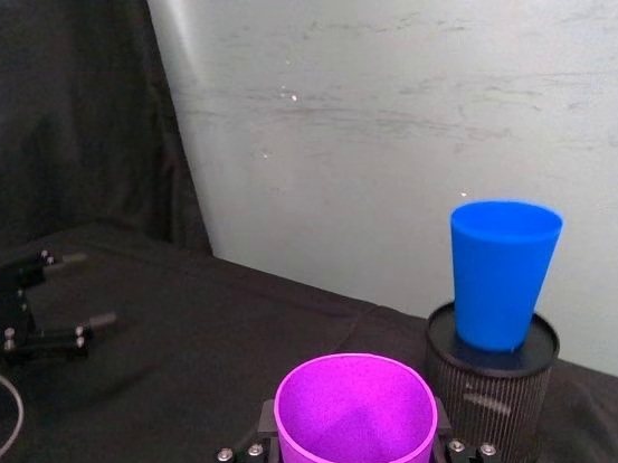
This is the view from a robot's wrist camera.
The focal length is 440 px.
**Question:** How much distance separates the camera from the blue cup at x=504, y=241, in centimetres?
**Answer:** I'd say 23.5 centimetres.

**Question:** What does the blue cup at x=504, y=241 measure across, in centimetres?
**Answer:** Somewhere near 5.0 centimetres.

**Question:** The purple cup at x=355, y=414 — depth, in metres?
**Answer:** Estimated at 0.161 metres.

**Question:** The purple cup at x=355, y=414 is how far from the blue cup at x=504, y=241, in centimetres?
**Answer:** Around 13.2 centimetres, point to point.

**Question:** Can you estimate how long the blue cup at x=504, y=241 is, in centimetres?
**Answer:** It measures roughly 9.7 centimetres.

